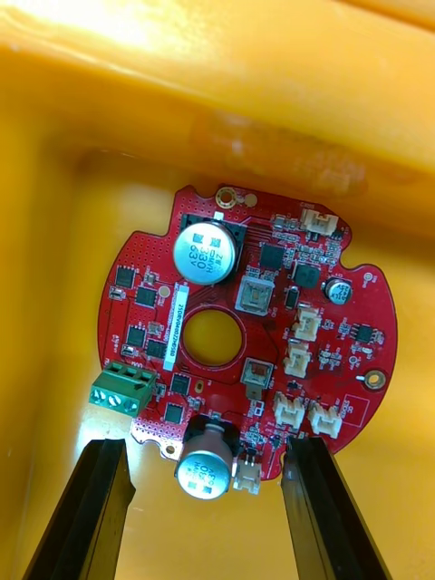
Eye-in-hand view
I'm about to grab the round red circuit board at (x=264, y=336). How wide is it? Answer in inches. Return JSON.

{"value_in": 3.6}

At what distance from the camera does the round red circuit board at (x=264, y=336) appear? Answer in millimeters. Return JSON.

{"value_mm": 108}

